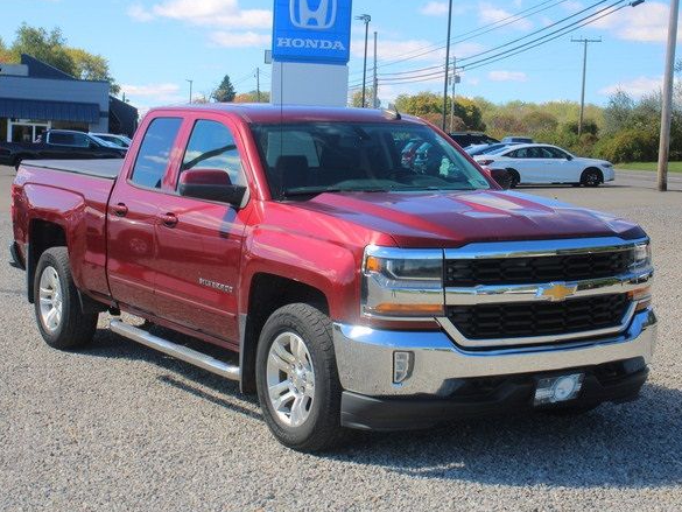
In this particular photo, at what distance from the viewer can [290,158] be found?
608cm

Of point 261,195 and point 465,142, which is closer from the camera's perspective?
point 261,195

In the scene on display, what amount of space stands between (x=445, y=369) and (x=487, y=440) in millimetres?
976

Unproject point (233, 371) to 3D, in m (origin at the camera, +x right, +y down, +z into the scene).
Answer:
(-0.62, 0.67, 5.79)

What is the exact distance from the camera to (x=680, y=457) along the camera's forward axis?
212 inches

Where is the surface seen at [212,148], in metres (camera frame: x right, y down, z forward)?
(-0.82, -0.69, 6.40)

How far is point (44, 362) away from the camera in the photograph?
7441 mm

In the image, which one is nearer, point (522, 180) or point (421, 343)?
point (421, 343)

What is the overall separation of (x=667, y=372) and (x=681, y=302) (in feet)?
11.0

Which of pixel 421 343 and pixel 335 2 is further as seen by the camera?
pixel 335 2

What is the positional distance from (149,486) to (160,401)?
160 cm

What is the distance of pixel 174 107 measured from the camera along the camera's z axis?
6.96 m

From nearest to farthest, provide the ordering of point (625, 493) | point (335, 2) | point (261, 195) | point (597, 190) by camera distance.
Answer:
point (625, 493), point (261, 195), point (335, 2), point (597, 190)

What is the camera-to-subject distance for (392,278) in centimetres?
486

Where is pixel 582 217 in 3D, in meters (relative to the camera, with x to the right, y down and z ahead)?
(1.31, -0.21, 5.45)

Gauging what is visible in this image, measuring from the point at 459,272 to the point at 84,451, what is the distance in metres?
2.22

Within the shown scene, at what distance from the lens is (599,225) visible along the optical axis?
5.38 metres

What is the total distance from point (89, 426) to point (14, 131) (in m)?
67.5

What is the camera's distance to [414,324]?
192 inches

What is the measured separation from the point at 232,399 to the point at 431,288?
215 cm

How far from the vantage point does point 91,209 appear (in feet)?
24.0

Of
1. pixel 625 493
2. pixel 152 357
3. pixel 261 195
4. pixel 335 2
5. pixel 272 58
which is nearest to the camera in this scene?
pixel 625 493

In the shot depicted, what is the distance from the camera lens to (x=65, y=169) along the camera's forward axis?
312 inches
